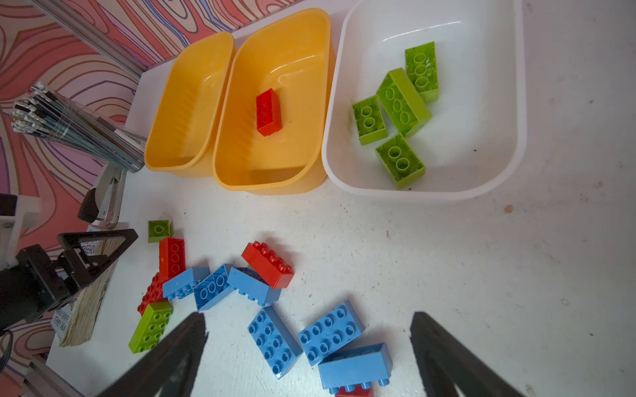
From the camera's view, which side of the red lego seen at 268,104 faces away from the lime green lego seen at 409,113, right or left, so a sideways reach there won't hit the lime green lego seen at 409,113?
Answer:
Left.
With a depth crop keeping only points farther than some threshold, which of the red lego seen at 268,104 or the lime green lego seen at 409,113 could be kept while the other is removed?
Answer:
The red lego.
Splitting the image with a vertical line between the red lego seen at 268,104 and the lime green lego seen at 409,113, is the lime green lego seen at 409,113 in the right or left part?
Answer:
Right.
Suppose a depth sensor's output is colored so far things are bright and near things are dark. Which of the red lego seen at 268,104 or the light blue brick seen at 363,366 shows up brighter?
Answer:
The red lego.
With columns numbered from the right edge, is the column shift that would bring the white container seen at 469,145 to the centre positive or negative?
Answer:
Positive.
